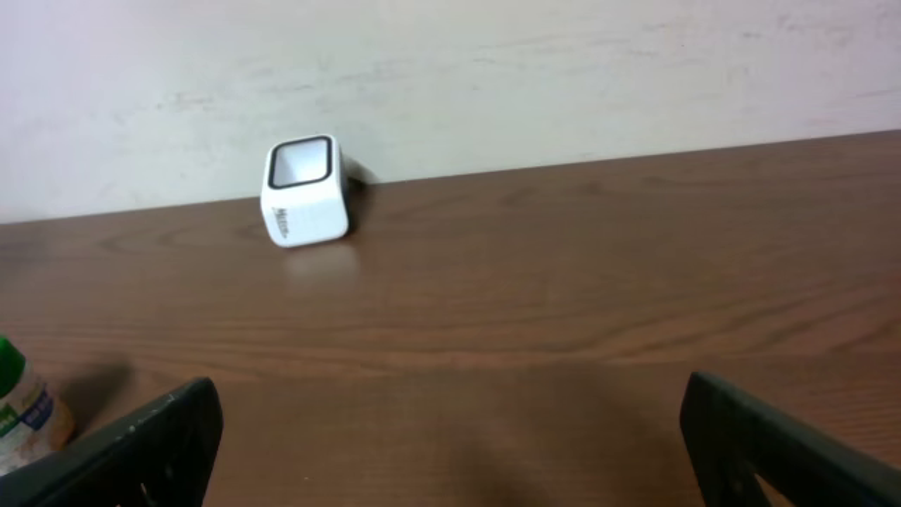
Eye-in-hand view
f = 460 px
[INFO] the scanner at pixel (306, 190) distance along gripper axis: 39 cm
[INFO] fingertip-to-scanner at pixel (306, 190) lateral offset: 15 cm left
